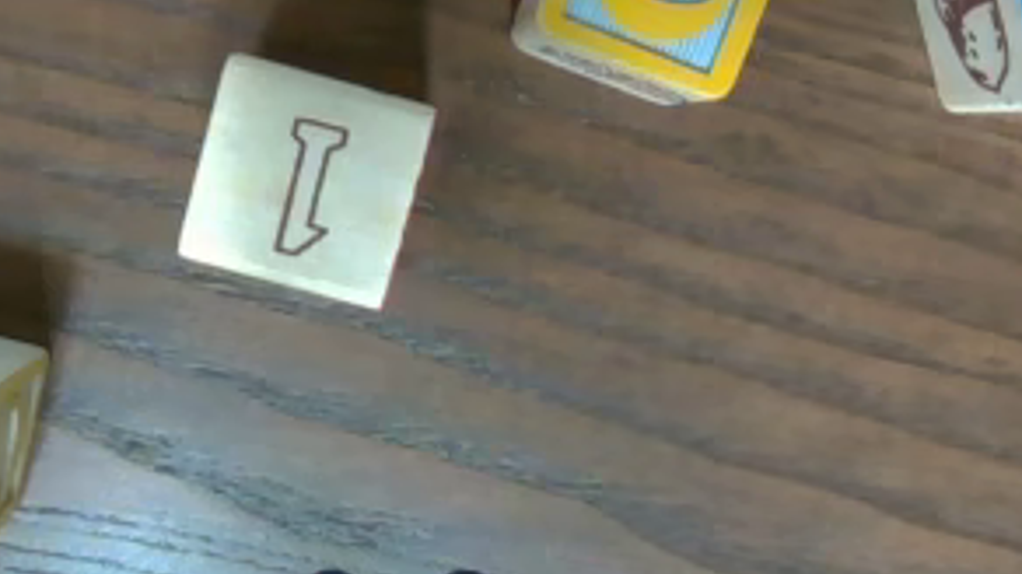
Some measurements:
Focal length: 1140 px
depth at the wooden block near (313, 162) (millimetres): 158
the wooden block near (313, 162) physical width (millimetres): 29
